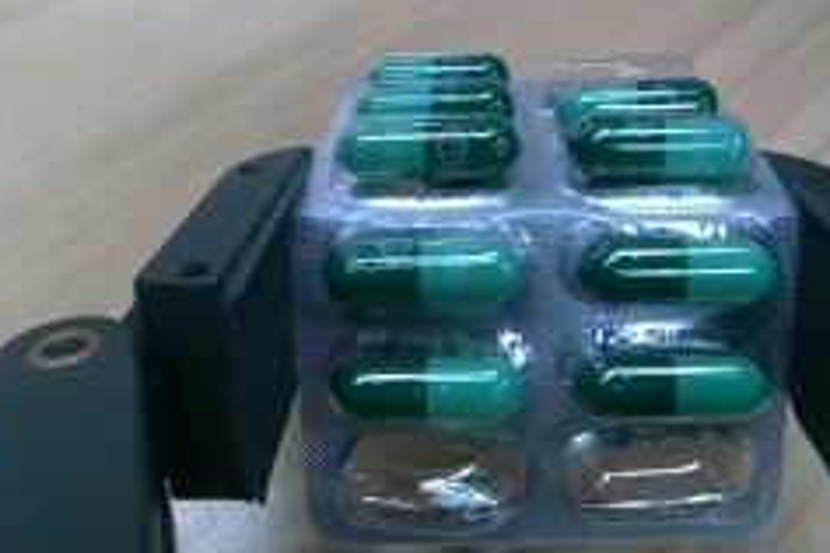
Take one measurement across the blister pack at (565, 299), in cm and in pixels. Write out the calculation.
Real size ≈ 5.4 cm
Edges: (295, 299), (793, 299)
Size in pixels = 793 - 295 = 498 px
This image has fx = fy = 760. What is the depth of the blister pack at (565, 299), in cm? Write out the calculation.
Distance from the camera = focal length * real size / size in pixels = 760 * 5.4 / 498 = 8.2 cm
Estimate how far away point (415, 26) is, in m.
0.149
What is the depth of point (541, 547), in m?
0.107
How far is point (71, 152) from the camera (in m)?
0.131
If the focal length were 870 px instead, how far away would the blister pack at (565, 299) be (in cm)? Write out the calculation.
Distance from the camera = focal length * real size / size in pixels = 870 * 5.4 / 498 = 9.4 cm
